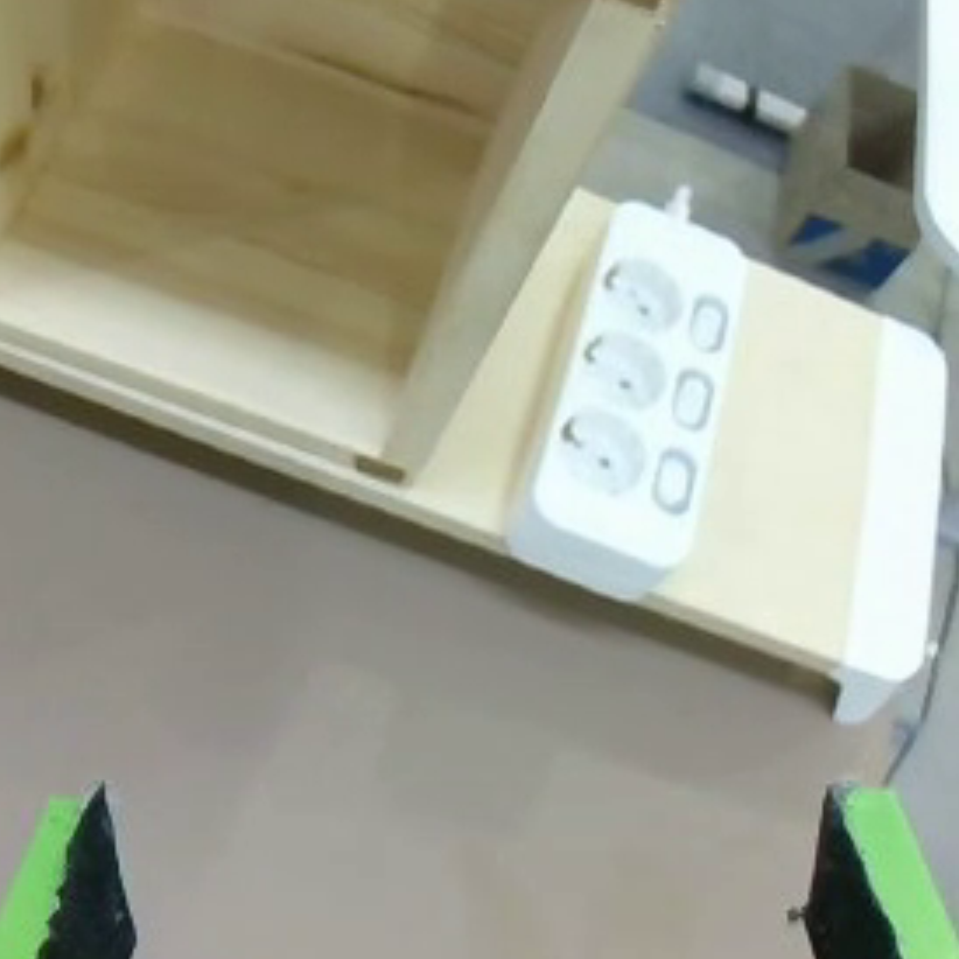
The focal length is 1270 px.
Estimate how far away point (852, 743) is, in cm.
57.8
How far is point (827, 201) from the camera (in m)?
1.806
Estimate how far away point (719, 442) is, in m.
0.569
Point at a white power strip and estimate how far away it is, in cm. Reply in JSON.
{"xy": [624, 460], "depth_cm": 50.2}
